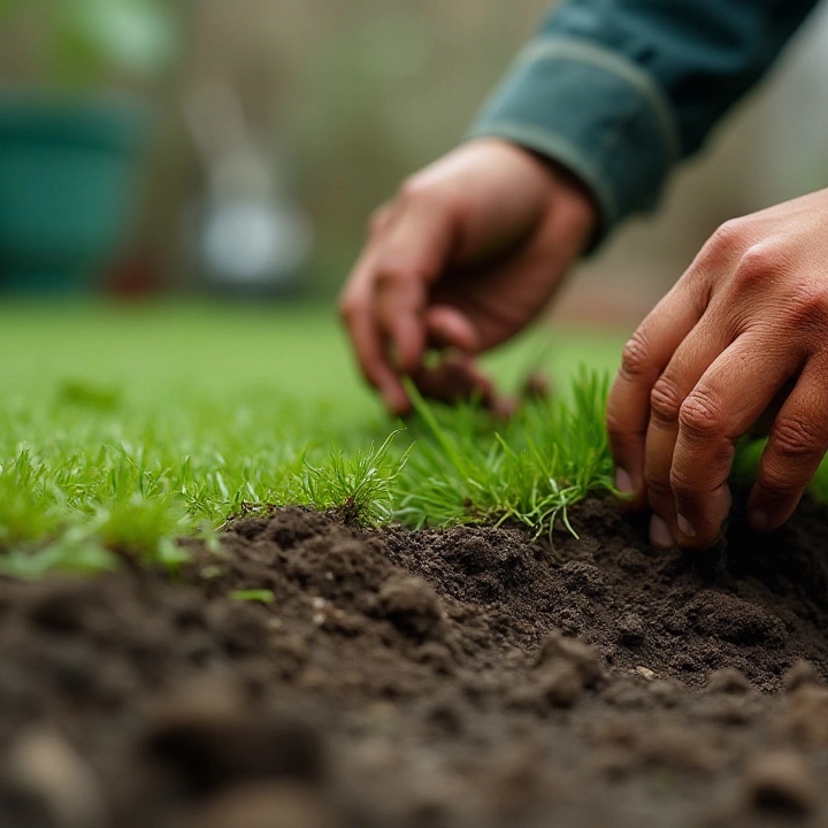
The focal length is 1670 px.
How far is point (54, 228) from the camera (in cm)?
226.5
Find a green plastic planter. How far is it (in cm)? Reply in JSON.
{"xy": [43, 186], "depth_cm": 223.3}
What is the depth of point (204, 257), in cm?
259.3
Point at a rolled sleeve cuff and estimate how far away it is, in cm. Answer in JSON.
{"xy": [588, 121], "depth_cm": 104.6}
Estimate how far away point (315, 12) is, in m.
2.746
